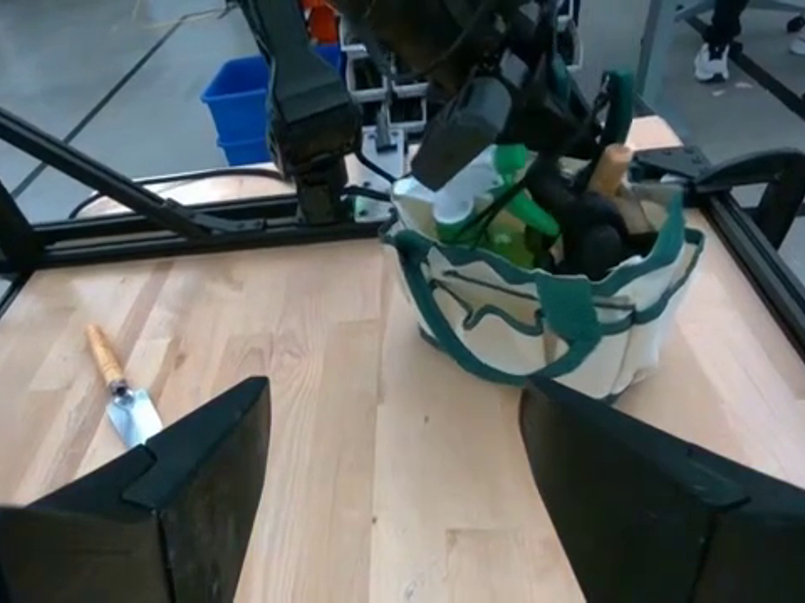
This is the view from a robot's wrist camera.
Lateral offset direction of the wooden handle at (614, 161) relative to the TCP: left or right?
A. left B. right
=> B.
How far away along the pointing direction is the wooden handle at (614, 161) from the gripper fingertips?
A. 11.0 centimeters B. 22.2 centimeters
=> B.
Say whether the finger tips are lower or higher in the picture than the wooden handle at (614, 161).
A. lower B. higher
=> A.
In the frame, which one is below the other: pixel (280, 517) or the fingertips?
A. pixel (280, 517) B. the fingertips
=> A.
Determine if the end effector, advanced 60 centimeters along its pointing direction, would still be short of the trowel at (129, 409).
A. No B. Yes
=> A.
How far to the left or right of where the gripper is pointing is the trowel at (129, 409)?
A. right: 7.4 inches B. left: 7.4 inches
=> B.
